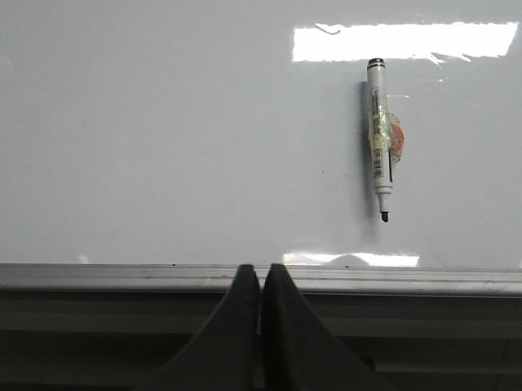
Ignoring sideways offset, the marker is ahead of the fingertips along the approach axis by 213 mm.
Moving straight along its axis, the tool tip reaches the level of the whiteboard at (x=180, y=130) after 244 mm.
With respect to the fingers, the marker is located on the right.
